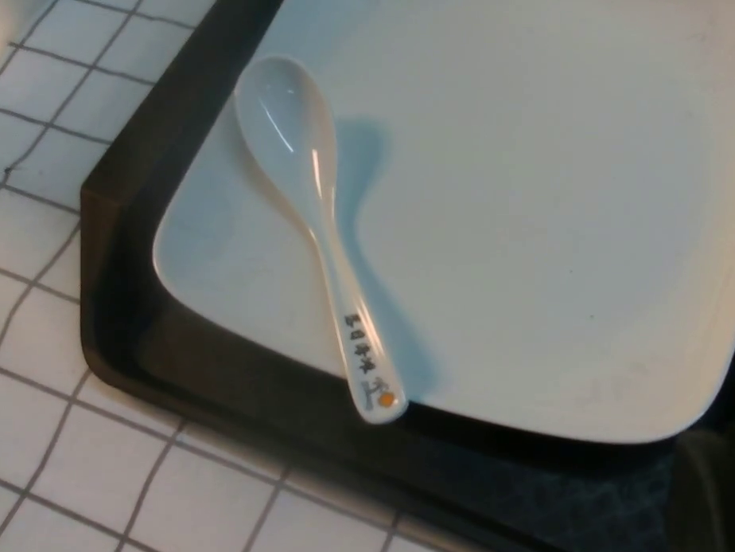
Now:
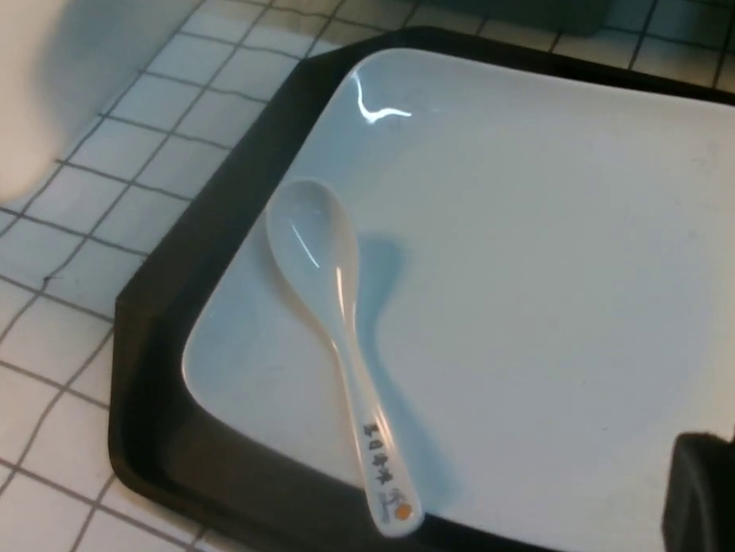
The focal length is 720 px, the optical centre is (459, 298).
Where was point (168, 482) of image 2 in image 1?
[145, 375]
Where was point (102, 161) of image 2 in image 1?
[59, 46]
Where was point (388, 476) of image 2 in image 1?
[371, 365]
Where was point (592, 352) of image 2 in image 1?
[581, 239]
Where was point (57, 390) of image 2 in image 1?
[25, 285]
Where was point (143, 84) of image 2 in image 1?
out of view
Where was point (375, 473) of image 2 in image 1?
[357, 362]
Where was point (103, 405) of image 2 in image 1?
[74, 299]
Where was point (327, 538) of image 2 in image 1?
[310, 428]
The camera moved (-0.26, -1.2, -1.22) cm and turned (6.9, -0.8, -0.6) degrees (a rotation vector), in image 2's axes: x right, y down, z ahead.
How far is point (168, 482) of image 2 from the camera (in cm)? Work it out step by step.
Same point in image 1: (145, 375)
Lens distortion: small
Corrected for the turn = (145, 375) rotated by (-6.9, 0.8, 0.6) degrees = (149, 460)
Disparity in y = 460 - 482 = -22 px
Pixels from centre = 460 - 298 = 162 px
Depth = (focal length * move down - pixels from centre * move ahead) / disparity = (720 * (-1.2) - 162 * (-1.22)) / (-22) = (-864 - (-197.64)) / (-22) = -666.36 / (-22) = 30.3 cm
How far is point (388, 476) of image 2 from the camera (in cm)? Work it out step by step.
Same point in image 1: (371, 365)
Lens distortion: small
Corrected for the turn = (371, 365) rotated by (-6.9, 0.8, 0.6) degrees = (378, 453)
Disparity in y = 453 - 476 = -23 px
Pixels from centre = 453 - 298 = 155 px
Depth = (focal length * move down - pixels from centre * move ahead) / disparity = (720 * (-1.2) - 155 * (-1.22)) / (-23) = (-864 - (-189.1)) / (-23) = -674.9 / (-23) = 29.3 cm
